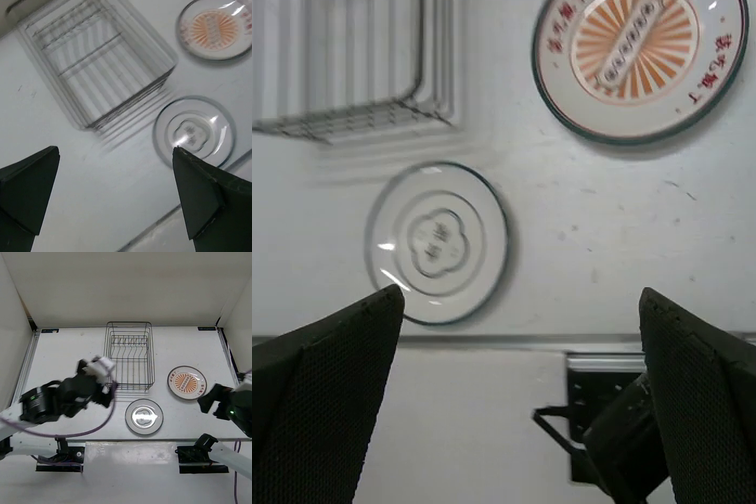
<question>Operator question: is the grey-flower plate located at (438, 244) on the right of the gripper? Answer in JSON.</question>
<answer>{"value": false}</answer>
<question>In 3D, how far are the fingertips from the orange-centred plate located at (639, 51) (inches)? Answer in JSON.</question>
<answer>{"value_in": 14.0}</answer>
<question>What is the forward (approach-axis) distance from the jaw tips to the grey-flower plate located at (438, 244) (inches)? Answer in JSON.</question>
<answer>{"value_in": 8.9}</answer>
